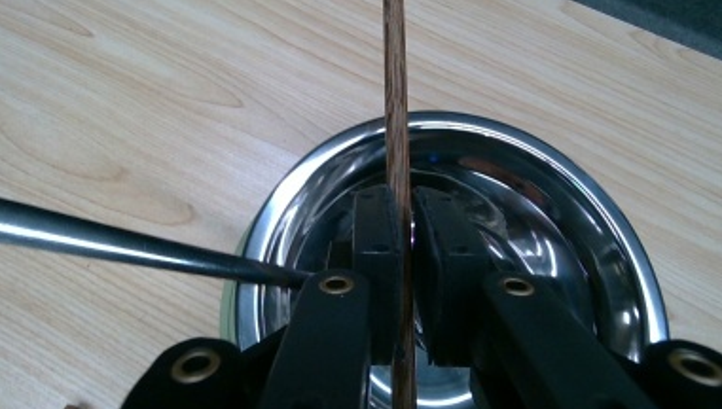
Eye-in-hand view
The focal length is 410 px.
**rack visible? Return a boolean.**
false

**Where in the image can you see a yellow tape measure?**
no yellow tape measure visible

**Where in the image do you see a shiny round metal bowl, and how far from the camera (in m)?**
<573, 199>, 0.151 metres

